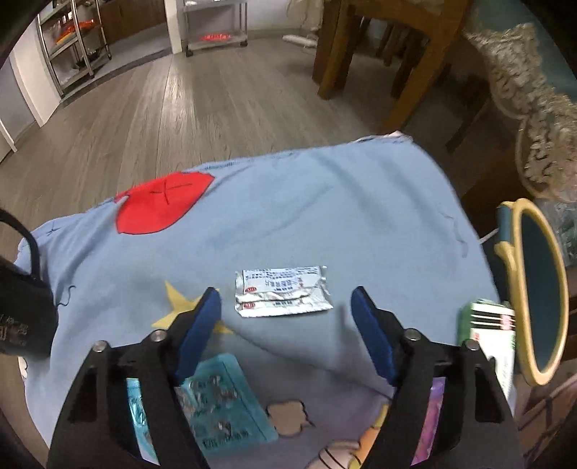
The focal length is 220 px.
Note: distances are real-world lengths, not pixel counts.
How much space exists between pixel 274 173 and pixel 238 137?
424 mm

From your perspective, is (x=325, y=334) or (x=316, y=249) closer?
(x=325, y=334)

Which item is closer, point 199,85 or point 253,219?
point 253,219

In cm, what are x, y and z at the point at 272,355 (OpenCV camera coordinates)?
(-0.8, 7.3, 12.1)

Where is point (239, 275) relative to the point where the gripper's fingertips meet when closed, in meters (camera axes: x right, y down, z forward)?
(-0.029, -0.010, 0.007)

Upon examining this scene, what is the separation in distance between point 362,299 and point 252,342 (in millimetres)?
70

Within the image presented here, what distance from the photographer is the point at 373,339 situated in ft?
0.266

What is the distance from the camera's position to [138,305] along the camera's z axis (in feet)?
0.394

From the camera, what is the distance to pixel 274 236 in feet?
0.500

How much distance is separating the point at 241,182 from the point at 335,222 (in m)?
0.078

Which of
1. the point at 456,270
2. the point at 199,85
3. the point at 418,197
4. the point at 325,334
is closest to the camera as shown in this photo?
the point at 325,334

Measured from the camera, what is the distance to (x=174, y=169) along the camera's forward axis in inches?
18.61

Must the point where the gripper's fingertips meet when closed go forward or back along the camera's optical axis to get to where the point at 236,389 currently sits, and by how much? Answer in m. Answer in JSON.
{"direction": "back", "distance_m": 0.023}

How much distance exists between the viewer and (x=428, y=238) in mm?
157

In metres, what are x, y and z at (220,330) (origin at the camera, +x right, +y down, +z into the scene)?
(-0.040, 0.058, 0.124)

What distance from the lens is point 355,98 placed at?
66.7cm

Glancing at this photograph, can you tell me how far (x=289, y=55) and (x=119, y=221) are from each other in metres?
1.132

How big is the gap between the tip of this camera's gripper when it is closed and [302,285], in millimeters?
14

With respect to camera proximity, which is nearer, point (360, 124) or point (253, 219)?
point (253, 219)

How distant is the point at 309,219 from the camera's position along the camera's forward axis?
0.160 meters

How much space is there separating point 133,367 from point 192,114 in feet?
2.320

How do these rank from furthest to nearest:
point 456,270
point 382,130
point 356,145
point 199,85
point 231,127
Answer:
point 199,85 → point 231,127 → point 382,130 → point 356,145 → point 456,270

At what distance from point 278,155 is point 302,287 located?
11.6cm

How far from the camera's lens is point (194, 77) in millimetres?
690

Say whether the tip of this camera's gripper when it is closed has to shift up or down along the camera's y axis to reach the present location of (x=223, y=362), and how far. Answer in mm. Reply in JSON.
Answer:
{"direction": "down", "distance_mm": 42}

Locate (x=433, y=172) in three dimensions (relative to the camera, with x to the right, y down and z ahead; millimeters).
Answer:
(158, -68, 193)

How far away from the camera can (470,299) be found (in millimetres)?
137
